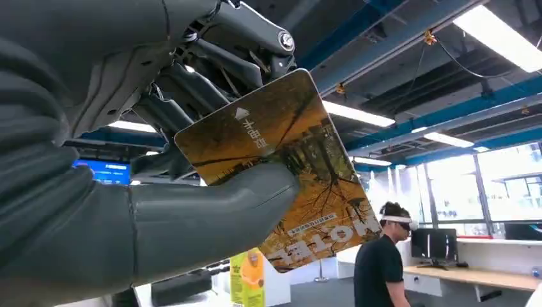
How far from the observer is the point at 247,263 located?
50.0 centimetres

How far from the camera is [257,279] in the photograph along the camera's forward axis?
0.500 meters
